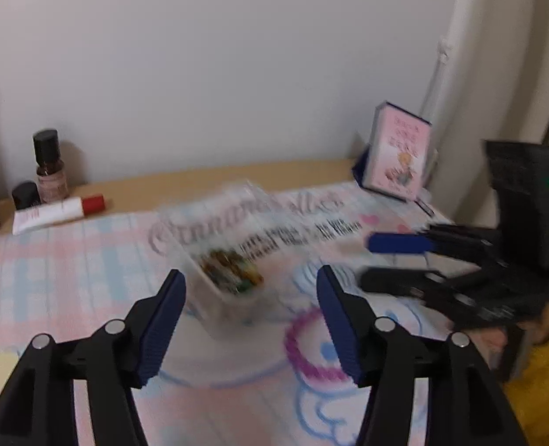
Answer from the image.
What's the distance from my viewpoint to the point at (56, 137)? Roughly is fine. The distance from the camera to the point at (56, 137) is 20 centimeters.
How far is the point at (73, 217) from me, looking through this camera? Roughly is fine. In this image, the depth of the point at (73, 217) is roughly 22 centimeters.
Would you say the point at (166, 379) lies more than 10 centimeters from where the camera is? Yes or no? yes
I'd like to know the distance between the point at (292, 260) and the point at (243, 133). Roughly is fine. The estimated distance from the point at (243, 133) to the point at (292, 260) is 23 centimeters.
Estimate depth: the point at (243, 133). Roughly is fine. From where the picture was taken, the point at (243, 133) is about 40 centimeters away.
